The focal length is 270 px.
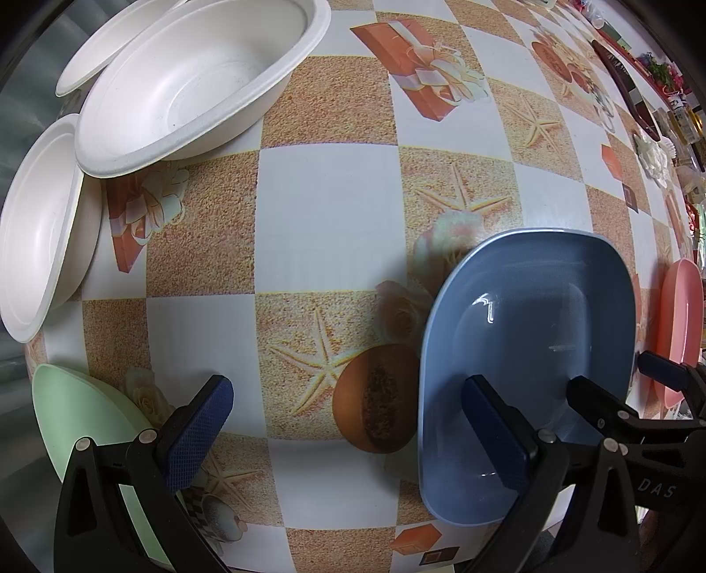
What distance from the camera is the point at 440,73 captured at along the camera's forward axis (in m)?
0.125

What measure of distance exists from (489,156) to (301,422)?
0.569 feet

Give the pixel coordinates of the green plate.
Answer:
(84, 423)

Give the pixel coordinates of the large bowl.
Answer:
(194, 84)

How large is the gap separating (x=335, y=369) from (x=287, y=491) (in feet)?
0.260

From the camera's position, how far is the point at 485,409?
9.1 cm

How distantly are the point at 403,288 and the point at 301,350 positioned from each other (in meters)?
0.054

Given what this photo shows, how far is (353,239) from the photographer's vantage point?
0.123 m

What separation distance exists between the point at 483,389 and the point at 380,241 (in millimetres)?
80

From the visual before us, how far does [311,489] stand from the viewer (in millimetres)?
121

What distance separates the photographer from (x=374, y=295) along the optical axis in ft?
0.403

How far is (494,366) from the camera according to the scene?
122 mm

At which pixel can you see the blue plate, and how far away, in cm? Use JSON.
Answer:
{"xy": [530, 344], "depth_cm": 12.2}

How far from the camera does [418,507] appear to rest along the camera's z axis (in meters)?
0.120

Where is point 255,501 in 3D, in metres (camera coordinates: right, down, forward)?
(-0.054, 0.119, 0.121)

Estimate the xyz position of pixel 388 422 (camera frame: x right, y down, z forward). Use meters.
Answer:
(0.020, 0.060, 0.123)

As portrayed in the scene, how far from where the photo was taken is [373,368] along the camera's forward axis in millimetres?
123
